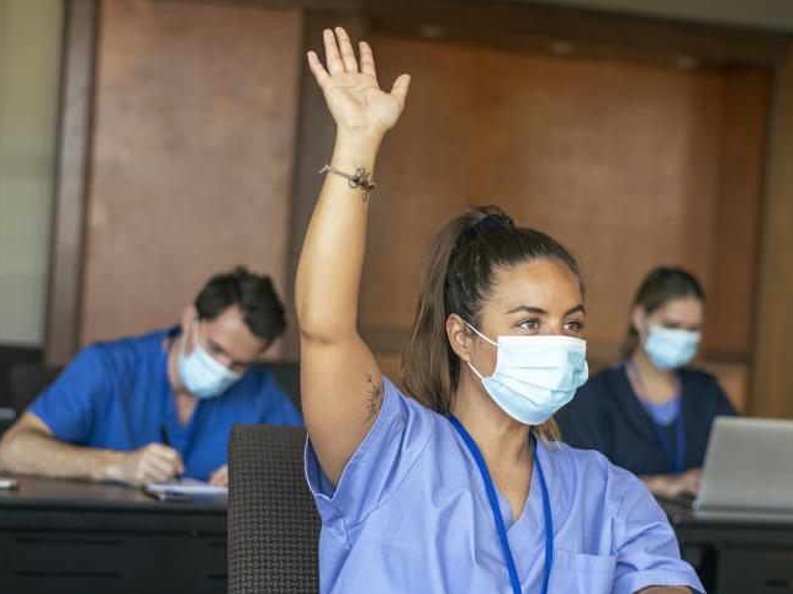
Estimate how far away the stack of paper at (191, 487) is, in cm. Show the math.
Endpoints: (144, 488), (227, 488)
Real size ≈ 17.4 cm
Apparent size = 227 − 144 = 83 px
Focal length ≈ 1380 px
Depth = focal length × real size / apparent size = 1380 × 17.4 / 83 = 289.3 cm
